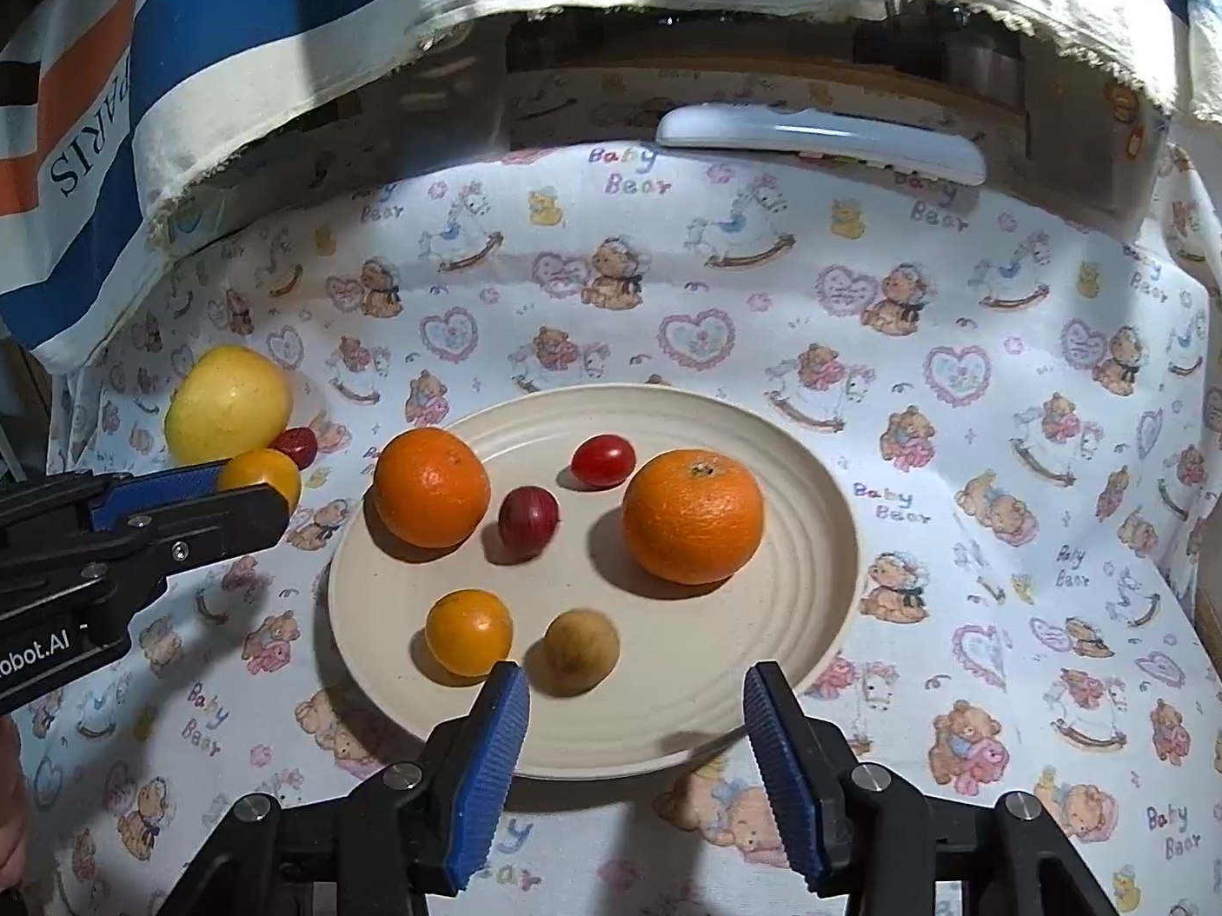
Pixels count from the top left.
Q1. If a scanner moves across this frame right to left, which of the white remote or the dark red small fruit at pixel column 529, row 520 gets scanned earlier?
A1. the white remote

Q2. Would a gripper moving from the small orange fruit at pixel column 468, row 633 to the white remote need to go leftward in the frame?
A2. no

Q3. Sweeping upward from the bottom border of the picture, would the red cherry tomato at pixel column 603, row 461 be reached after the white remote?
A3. no

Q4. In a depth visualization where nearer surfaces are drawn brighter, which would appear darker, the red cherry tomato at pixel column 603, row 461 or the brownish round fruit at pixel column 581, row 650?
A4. the red cherry tomato

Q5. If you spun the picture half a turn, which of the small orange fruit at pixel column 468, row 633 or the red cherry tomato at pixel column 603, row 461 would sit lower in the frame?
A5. the red cherry tomato

